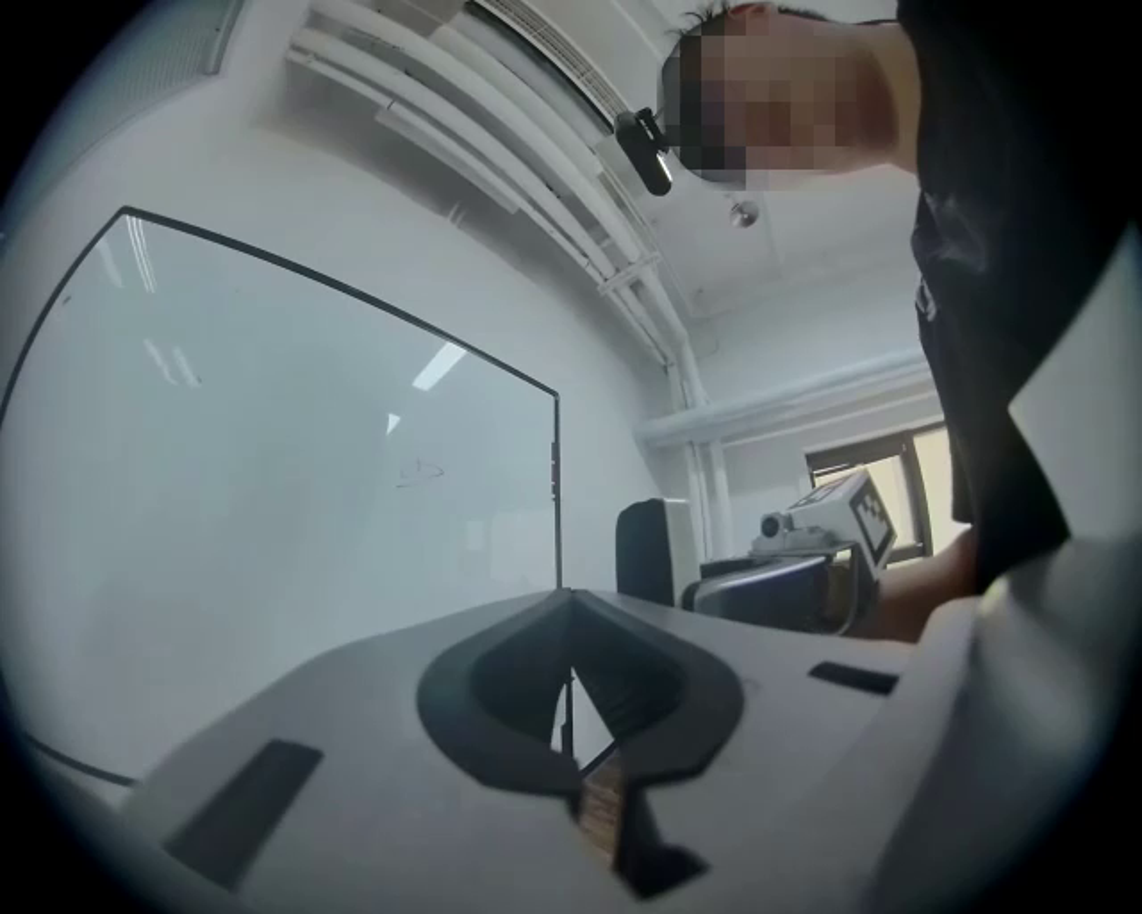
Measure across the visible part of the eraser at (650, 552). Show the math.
Actual span ≈ 4.8 cm
Endpoints: (616, 552), (695, 552)
Span in the image = 695 - 616 = 79 px
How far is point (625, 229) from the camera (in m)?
1.19
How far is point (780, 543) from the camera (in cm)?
18.1
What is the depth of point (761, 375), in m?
1.78
